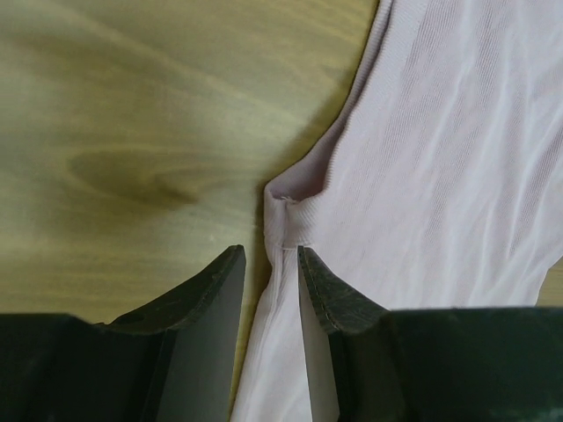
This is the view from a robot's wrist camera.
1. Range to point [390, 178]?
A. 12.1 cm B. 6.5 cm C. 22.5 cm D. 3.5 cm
C
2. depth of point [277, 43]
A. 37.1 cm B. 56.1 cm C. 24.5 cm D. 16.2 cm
D
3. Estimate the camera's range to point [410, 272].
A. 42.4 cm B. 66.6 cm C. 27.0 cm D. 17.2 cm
C
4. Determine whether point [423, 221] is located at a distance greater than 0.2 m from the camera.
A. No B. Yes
B
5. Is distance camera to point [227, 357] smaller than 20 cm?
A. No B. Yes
B
